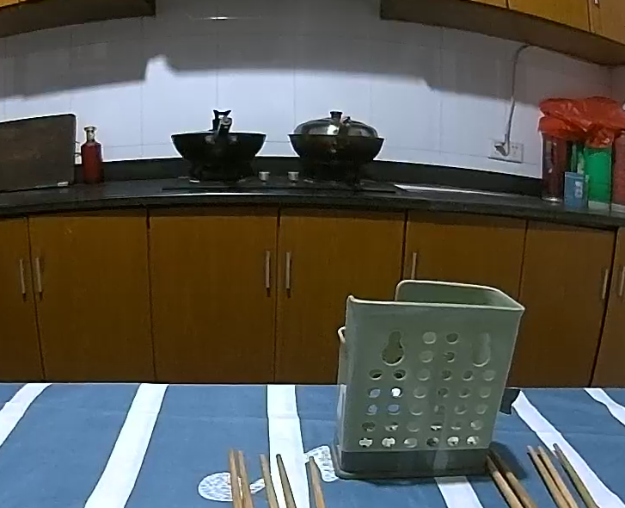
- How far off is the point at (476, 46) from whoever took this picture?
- 2126 mm
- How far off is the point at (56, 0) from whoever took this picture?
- 1609 mm
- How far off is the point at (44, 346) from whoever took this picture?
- 1548 mm
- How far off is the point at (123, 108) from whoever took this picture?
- 2006 mm
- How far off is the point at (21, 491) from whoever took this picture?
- 328 mm
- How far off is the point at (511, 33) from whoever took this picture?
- 2019 mm
